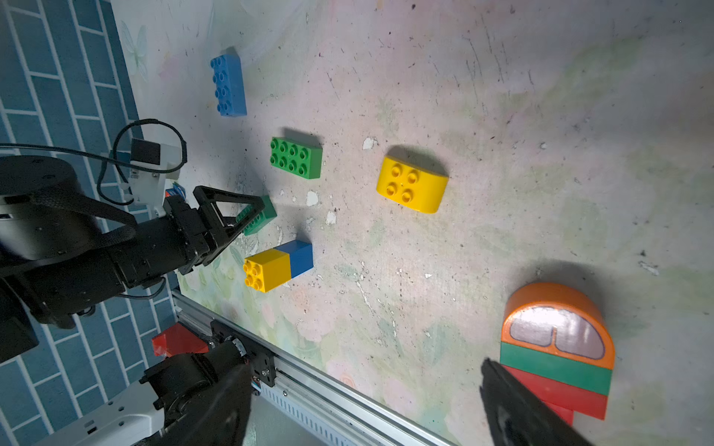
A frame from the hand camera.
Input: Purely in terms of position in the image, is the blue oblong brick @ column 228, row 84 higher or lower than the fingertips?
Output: higher
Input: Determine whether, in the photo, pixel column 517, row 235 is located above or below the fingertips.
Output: above
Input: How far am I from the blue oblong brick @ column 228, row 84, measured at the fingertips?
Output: about 36.3 cm
